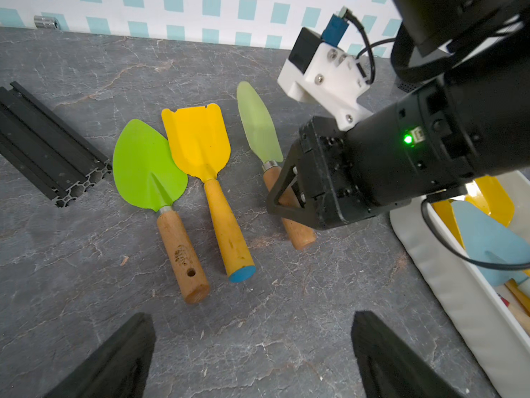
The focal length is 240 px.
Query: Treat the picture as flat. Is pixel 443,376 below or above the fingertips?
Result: below
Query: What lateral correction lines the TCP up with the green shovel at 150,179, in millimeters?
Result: 106 mm to the left
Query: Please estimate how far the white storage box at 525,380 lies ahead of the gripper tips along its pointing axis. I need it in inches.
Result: 1.8 in
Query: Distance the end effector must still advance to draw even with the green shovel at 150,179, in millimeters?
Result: 172 mm
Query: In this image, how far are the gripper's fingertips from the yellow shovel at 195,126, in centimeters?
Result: 24.0 cm
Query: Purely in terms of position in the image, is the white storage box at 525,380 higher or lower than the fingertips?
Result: lower
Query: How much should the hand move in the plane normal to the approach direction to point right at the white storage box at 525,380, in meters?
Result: 0.223 m to the right / 0.128 m down
